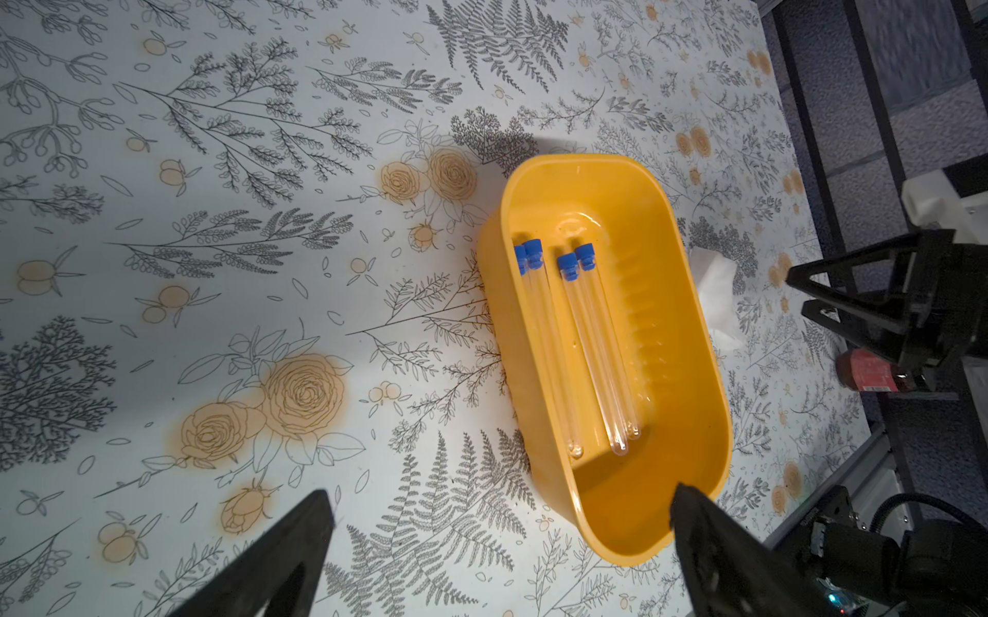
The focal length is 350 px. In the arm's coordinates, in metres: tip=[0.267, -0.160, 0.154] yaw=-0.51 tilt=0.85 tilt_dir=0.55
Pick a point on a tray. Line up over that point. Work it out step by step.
Tray: pixel (500, 320)
Where the gripper would land: (390, 446)
Offset right in the picture ≈ 0.060 m
Offset up in the picture ≈ 0.074 m
Picture right, in the arm's axes = (cos(yaw), sin(yaw)) = (cos(-0.51), sin(-0.51)) = (0.873, -0.488)
Picture up, in the arm's axes = (-sin(yaw), cos(yaw)) = (0.488, 0.873)
Move = offset right * picture right + offset up * picture up = 0.060 * (0.873, -0.488) + 0.074 * (0.488, 0.873) = (0.088, 0.035) m
Target = tip + move = (0.267, -0.160) + (0.088, 0.035) = (0.355, -0.125) m
Distance to move = sqrt(0.088^2 + 0.035^2) = 0.095 m
Already lined up (within 0.02 m)? 0.095 >= 0.02, so no
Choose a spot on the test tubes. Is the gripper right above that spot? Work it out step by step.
Test tubes: pixel (599, 347)
Where the gripper would land: (390, 446)
Offset right in the picture ≈ 0.164 m
Offset up in the picture ≈ 0.065 m
Picture right, in the arm's axes = (cos(yaw), sin(yaw)) = (cos(-0.51), sin(-0.51)) = (0.873, -0.488)
Picture up, in the arm's axes = (-sin(yaw), cos(yaw)) = (0.488, 0.873)
Move = offset right * picture right + offset up * picture up = 0.164 * (0.873, -0.488) + 0.065 * (0.488, 0.873) = (0.175, -0.023) m
Target = tip + move = (0.267, -0.160) + (0.175, -0.023) = (0.442, -0.183) m
Distance to move = sqrt(0.175^2 + (-0.023)^2) = 0.177 m
Lined up (within 0.02 m)? 0.177 >= 0.02, so no
